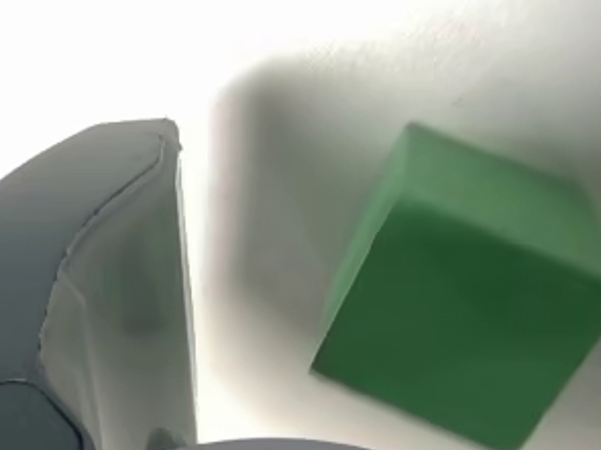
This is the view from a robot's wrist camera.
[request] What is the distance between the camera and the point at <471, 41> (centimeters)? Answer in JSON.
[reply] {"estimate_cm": 15.1}
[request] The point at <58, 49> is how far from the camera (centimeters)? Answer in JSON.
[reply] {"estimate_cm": 16.7}
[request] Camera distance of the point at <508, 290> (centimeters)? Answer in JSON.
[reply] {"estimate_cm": 13.1}
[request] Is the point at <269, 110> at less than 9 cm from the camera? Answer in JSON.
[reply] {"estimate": false}
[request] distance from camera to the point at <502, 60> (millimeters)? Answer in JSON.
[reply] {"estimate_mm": 151}
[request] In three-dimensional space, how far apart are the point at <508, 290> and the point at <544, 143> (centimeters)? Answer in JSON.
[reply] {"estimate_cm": 3.8}
